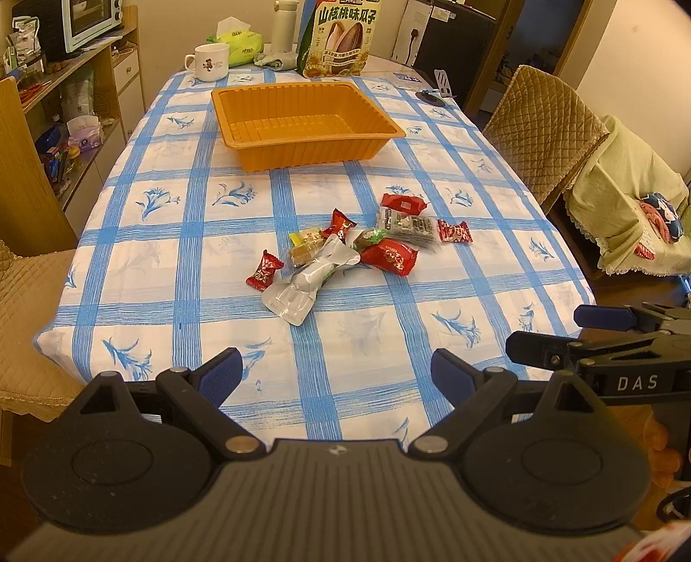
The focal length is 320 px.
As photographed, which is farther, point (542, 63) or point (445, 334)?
point (542, 63)

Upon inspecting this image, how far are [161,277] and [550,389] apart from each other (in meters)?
0.35

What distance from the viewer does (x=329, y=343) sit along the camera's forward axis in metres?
0.32

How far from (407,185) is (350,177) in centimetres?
9.5

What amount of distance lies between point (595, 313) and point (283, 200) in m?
0.38

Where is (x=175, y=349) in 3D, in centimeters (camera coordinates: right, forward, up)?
(-15.6, 27.7, -7.3)

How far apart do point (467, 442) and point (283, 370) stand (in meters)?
0.25

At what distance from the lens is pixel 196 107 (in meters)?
0.54

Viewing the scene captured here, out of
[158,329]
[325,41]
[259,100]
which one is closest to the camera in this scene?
[158,329]

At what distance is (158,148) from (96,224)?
0.593 feet

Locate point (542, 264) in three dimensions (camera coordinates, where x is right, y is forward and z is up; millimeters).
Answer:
(340, 458, 15)

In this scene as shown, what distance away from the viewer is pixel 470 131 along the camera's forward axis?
2.310 feet

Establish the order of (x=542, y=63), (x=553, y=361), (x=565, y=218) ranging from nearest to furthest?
(x=553, y=361)
(x=565, y=218)
(x=542, y=63)

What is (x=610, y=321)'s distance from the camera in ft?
0.60

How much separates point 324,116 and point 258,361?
0.49 m

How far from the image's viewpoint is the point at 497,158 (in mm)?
643

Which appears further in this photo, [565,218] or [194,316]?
[565,218]

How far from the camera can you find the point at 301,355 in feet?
0.99

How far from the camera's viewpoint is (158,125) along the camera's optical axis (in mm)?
492

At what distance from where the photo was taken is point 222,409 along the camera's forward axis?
0.25 metres

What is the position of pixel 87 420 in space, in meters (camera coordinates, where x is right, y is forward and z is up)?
(-0.061, 0.055, -0.036)

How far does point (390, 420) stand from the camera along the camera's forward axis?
27.8 cm

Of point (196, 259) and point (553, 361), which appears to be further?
point (196, 259)
